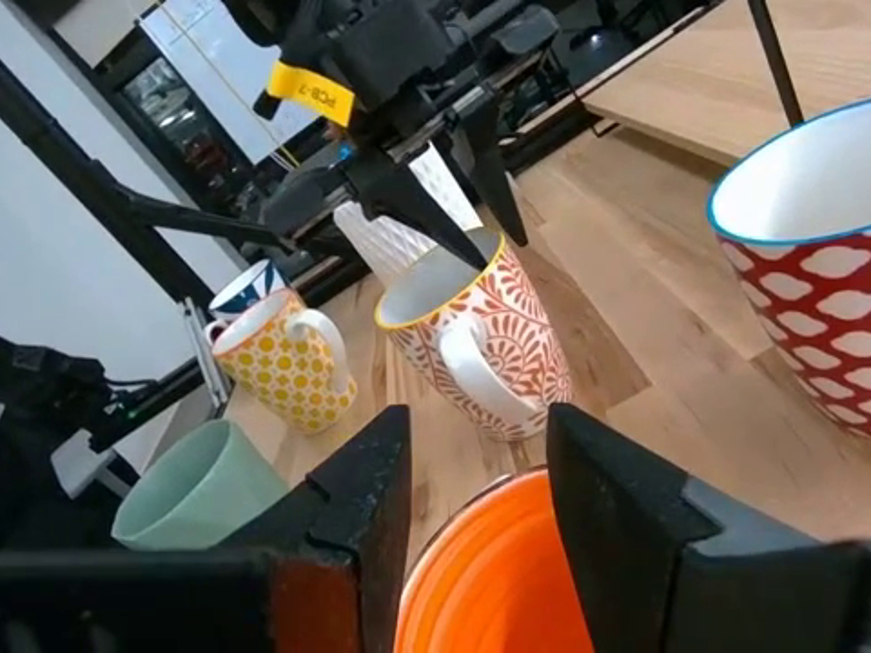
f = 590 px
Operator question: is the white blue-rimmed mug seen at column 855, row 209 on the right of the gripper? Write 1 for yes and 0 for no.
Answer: 1
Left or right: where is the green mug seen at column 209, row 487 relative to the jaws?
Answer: left
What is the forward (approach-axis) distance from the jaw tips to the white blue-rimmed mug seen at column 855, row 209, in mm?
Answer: 129
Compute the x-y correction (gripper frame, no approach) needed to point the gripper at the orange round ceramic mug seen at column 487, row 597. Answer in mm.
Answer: right by 7, then down by 84
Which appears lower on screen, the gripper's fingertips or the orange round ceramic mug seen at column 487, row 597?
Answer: the orange round ceramic mug seen at column 487, row 597
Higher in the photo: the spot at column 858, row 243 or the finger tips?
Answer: the spot at column 858, row 243
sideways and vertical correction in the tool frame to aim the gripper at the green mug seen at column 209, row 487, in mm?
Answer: left by 130, then down by 136
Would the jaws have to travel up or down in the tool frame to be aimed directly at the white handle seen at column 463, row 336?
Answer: down
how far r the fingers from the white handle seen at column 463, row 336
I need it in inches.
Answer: 7.0
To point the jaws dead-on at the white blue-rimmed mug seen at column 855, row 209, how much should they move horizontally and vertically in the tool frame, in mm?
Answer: right by 151, then up by 20
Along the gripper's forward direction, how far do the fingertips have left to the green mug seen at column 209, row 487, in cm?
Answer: 17.2
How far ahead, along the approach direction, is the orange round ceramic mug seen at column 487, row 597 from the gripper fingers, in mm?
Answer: 43
